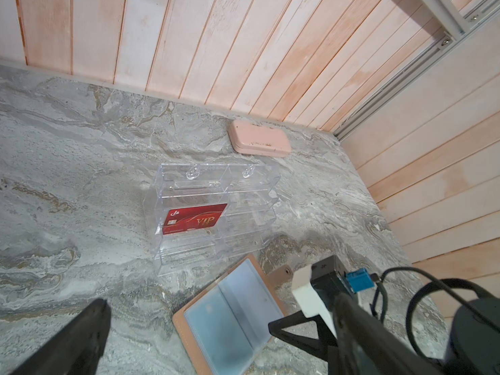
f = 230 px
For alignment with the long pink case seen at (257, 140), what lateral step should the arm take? Right 8.1 centimeters
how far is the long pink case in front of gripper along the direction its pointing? About 42.0 centimeters
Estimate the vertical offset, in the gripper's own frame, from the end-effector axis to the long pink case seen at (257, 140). Down 7.2 centimeters
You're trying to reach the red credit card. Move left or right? Left
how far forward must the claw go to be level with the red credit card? About 18.7 centimeters
